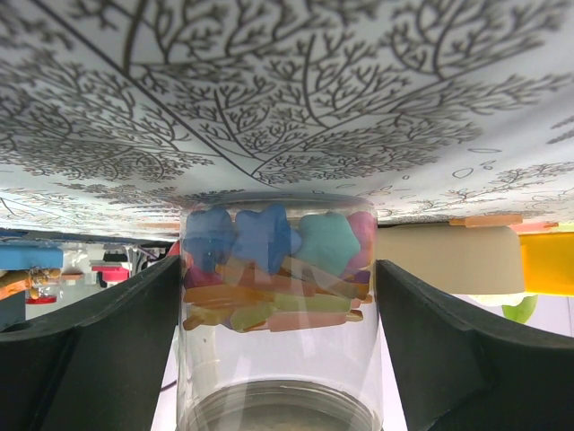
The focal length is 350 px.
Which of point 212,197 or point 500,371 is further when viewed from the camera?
point 212,197

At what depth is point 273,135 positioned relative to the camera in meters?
0.061

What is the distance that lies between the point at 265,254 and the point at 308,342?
0.032 meters

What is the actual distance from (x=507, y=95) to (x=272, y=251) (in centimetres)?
7.9

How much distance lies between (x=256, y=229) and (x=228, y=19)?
85 millimetres

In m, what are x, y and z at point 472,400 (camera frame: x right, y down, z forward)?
(0.037, 0.035, 0.066)

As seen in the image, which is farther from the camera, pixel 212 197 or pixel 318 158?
pixel 212 197

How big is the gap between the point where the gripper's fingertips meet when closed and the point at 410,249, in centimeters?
11.3

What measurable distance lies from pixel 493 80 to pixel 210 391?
11.6cm

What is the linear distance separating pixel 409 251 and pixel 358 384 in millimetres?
122

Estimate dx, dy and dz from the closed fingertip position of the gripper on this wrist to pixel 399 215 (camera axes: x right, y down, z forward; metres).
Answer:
(0.065, -0.020, 0.038)

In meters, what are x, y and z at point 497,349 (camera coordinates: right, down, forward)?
(0.036, 0.022, 0.058)

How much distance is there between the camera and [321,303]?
116 millimetres

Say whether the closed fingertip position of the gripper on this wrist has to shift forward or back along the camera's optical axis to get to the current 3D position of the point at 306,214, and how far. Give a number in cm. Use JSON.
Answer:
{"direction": "back", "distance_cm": 3.2}

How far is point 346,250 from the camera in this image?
0.122 metres

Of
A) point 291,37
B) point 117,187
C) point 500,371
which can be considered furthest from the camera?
point 117,187

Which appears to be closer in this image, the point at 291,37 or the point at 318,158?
the point at 291,37

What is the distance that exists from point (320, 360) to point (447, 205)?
0.086m

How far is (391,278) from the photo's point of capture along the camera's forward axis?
11.4 centimetres

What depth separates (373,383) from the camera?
0.424 feet

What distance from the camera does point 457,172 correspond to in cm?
9.0

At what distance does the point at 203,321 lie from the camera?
0.391ft

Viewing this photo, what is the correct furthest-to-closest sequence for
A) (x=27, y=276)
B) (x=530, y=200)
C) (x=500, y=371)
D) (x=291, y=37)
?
(x=27, y=276) → (x=530, y=200) → (x=500, y=371) → (x=291, y=37)

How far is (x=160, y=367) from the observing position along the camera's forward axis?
4.44 inches

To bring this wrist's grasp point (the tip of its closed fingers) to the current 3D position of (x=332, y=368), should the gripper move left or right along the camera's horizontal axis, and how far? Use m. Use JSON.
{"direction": "right", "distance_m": 0.019}

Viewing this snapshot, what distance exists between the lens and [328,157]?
0.075 metres

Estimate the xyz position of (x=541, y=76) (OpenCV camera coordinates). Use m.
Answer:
(0.031, -0.017, 0.041)
